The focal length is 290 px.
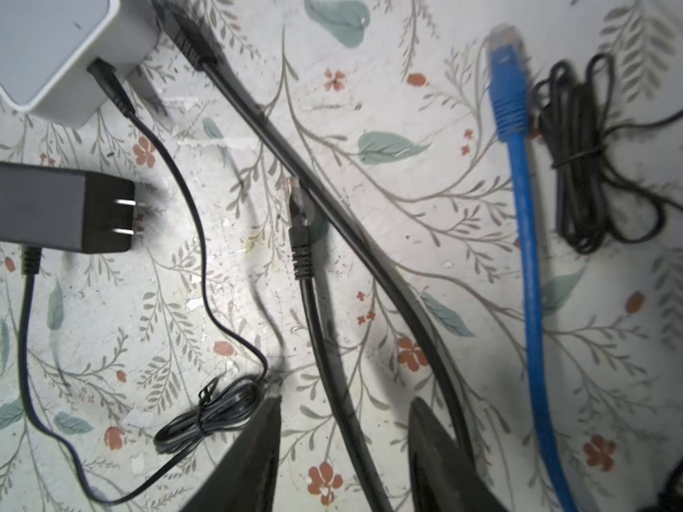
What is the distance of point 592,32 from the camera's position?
0.389ft

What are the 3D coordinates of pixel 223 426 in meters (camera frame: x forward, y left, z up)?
(0.131, 0.053, -0.071)

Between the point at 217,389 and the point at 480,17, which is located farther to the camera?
the point at 217,389

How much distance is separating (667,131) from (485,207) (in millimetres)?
77

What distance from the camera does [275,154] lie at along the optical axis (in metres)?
0.134

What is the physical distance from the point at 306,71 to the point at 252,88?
27 millimetres

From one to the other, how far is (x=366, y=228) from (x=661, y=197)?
0.123 meters

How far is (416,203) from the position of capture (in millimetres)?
132

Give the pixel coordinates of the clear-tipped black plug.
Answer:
[299, 212]

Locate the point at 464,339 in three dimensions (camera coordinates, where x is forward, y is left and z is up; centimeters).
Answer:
(13.3, -5.7, -3.6)

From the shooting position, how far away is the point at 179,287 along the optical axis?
0.149m

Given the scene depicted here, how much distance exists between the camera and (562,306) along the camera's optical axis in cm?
12.6

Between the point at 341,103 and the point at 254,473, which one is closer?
the point at 254,473

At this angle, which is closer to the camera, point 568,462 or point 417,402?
point 417,402

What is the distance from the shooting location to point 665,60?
11.6 cm

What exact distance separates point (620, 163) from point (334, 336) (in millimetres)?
144

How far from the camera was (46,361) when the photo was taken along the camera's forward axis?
16.2 centimetres

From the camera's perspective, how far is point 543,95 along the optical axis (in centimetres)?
12.1
